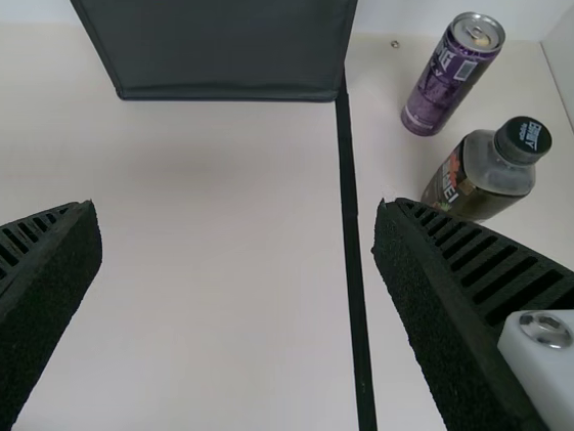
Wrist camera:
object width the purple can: 5.4 cm.
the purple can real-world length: 15.5 cm.
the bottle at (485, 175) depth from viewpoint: 35.7 cm.
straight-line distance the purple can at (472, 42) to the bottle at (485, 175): 13.8 cm.
